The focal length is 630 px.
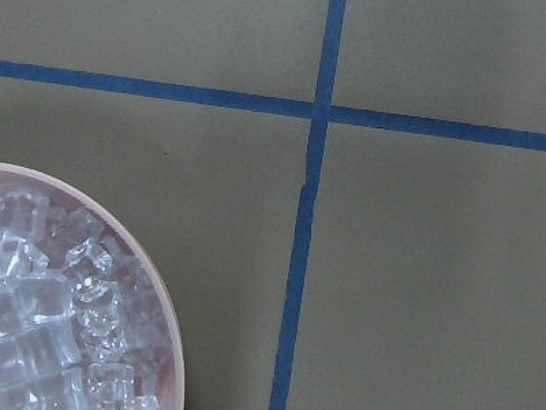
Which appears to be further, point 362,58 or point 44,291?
point 362,58

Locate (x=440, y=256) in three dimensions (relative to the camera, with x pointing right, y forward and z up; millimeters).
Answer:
(98, 374, -30)

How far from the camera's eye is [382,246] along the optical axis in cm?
37.6

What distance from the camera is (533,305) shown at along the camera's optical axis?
37.2 centimetres

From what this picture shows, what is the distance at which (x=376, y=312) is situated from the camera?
37.6cm

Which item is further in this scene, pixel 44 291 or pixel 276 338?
pixel 276 338

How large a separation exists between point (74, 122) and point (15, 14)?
80 mm

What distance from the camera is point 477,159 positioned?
14.70 inches

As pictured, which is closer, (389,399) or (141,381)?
(141,381)

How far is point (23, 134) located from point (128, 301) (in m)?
0.137

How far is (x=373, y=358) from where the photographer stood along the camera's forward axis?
37.6cm

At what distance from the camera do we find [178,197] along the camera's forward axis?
1.252 feet

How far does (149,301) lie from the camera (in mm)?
321

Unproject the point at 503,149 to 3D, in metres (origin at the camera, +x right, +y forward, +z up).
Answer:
(0.135, 0.373, 0.033)

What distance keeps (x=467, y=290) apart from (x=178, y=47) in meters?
0.226

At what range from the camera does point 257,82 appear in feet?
1.247

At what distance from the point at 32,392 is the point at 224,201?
0.476 ft

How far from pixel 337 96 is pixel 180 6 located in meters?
0.112

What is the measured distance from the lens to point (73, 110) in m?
0.385

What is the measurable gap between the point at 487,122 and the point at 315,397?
0.190 metres

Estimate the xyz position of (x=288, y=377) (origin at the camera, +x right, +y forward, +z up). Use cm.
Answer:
(0.9, 37.8, -10.0)
